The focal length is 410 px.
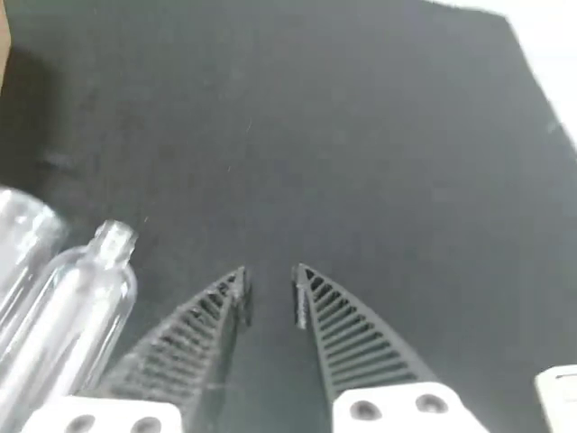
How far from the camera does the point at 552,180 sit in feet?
1.248

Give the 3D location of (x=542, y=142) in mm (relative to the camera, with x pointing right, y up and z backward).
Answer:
(255, 70, -403)

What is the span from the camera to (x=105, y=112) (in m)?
0.261

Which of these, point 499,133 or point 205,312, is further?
point 499,133

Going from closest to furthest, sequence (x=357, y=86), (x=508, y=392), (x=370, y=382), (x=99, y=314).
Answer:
(x=370, y=382), (x=99, y=314), (x=508, y=392), (x=357, y=86)

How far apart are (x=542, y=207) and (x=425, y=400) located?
0.346 metres

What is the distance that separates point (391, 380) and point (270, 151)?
0.223m

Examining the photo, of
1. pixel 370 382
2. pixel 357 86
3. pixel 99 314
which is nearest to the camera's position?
pixel 370 382

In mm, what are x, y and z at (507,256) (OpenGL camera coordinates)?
(172, -33, -315)

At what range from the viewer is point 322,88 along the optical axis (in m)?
0.339

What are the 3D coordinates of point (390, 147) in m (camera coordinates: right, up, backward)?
(0.088, 0.053, -0.331)

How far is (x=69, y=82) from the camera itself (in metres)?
0.262

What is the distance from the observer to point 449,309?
27.7 cm

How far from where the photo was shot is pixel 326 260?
265 mm

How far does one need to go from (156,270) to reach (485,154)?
29.7cm

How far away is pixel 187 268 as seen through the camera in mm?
232

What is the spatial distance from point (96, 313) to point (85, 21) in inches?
8.35

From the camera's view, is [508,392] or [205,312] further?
[508,392]

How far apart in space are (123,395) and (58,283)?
0.137 m

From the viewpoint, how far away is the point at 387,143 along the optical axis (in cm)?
33.2

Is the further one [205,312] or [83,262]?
[83,262]

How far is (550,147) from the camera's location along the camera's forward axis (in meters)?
0.404

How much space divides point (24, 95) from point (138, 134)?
0.069m
